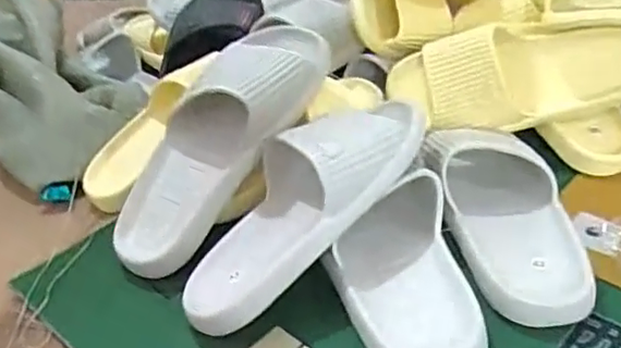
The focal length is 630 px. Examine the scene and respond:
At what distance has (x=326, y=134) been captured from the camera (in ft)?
1.733

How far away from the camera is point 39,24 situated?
843mm

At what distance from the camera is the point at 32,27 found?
0.848 metres

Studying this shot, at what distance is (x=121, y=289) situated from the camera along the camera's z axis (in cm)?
54.5

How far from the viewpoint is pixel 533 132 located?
2.187 ft

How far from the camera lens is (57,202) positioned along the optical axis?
27.90 inches

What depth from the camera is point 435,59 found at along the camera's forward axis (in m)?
0.654

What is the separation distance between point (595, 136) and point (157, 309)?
45.3cm

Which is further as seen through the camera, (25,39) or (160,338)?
(25,39)

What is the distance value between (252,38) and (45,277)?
30.2 centimetres

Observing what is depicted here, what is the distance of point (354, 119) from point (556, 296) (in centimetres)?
21.7

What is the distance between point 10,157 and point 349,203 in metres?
0.467

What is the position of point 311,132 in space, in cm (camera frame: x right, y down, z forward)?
(0.0, -3.5, 53.1)

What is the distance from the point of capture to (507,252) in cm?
52.1

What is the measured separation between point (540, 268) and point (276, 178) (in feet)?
0.783

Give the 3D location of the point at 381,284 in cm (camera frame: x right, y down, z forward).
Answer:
(5.7, 8.8, 50.0)

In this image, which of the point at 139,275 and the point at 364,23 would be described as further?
the point at 364,23

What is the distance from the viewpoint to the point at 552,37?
649 millimetres

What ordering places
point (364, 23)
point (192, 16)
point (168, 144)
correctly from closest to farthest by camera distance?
point (168, 144)
point (364, 23)
point (192, 16)

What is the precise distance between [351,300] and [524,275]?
0.140 meters

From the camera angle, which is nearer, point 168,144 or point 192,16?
point 168,144

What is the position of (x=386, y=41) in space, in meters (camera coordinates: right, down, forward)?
(0.085, -0.148, 0.704)

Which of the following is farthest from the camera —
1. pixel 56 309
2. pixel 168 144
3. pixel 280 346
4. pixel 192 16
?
pixel 192 16
